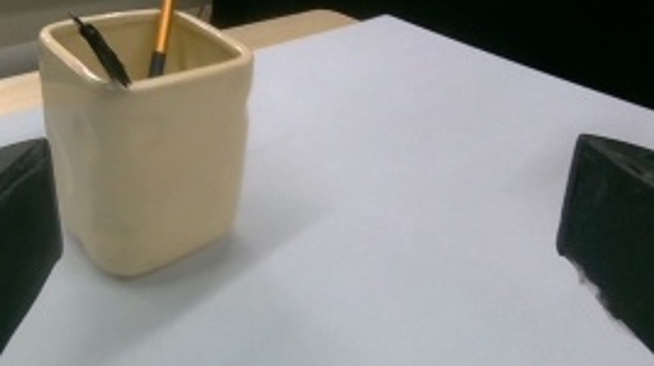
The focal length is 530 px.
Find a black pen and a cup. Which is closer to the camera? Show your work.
Black pen: at (103, 52), depth ≈ 19.0 cm
Cup: at (147, 140), depth ≈ 22.0 cm
Comparison: 19.0 < 22.0
Closer: black pen
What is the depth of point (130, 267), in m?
0.253
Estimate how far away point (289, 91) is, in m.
0.470
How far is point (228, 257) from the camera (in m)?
0.286
